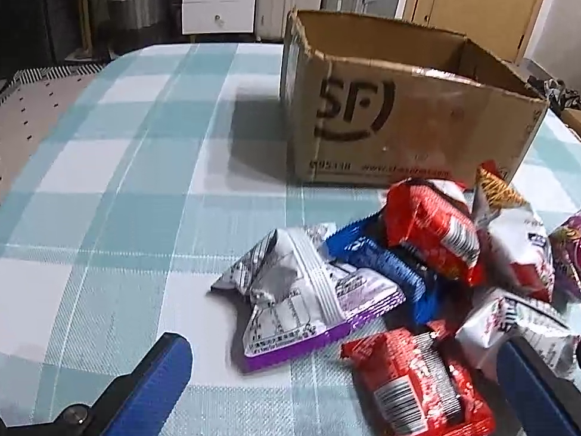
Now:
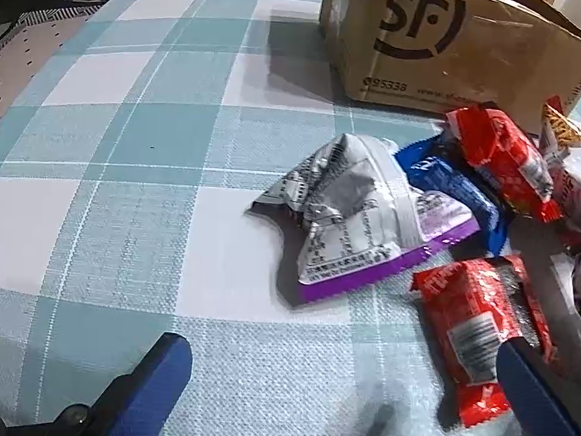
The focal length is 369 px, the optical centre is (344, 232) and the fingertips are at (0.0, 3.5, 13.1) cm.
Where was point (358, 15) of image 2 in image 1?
[298, 104]
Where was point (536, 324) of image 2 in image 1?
[456, 383]
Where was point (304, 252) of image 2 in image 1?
[247, 331]
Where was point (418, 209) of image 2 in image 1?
[337, 292]
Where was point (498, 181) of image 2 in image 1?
[423, 253]
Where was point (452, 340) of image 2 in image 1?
[378, 399]
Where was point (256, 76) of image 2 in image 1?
[219, 162]
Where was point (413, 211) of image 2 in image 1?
[333, 295]
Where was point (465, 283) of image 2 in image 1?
[385, 352]
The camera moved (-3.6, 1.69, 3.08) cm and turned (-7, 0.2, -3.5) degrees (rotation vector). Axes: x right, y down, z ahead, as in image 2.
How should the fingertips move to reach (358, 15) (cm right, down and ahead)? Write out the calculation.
Same point in image 1: (298, 104)
Lens distortion: too large to triangulate
Depth by eye ≈ 20.9 cm
Right of the camera ≈ 0.9 cm
Down from the camera ≈ -14.0 cm
Offset = (right, down, depth) − fingertips = (0.9, -14.0, 20.9) − (0.0, 3.5, 13.1) = (0.9, -17.5, 7.8) cm
Would closing now pinch that exact spot? no
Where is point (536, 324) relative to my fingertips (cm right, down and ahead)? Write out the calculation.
Same point in image 1: (456, 383)
Lens distortion: too large to triangulate
Depth by eye ≈ 15.0 cm
Right of the camera ≈ 8.9 cm
Down from the camera ≈ 4.2 cm
Offset = (right, down, depth) − fingertips = (8.9, 4.2, 15.0) − (0.0, 3.5, 13.1) = (8.9, 0.7, 1.9) cm
Would closing now pinch that exact spot? no
